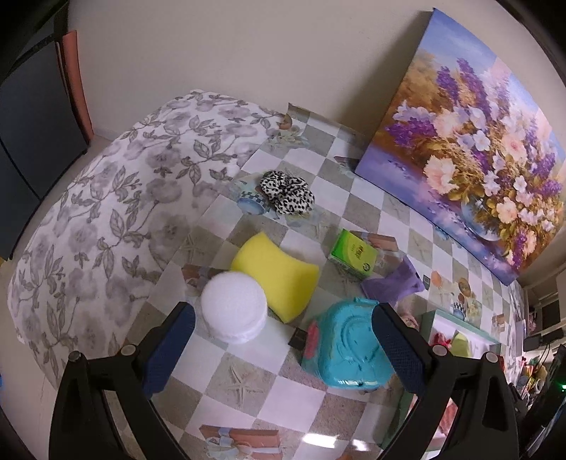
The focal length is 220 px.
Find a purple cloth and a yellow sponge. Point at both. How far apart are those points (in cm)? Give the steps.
Purple cloth: at (403, 281), depth ≈ 26.9 cm
Yellow sponge: at (287, 280), depth ≈ 24.6 cm
Offset in the image plane ≈ 16.5 cm
Depth offset = 26.9 - 24.6 = 2.3 cm
Total distance = sqrt(offset in the image plane^2 + depth offset^2) = sqrt(16.5^2 + 2.3^2) = 16.7 cm
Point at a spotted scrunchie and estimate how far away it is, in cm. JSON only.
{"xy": [289, 194], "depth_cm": 29.6}
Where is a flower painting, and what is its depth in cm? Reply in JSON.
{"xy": [443, 139], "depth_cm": 27.6}
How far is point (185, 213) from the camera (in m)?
0.291
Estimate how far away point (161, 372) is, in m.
0.067
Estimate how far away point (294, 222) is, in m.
0.318
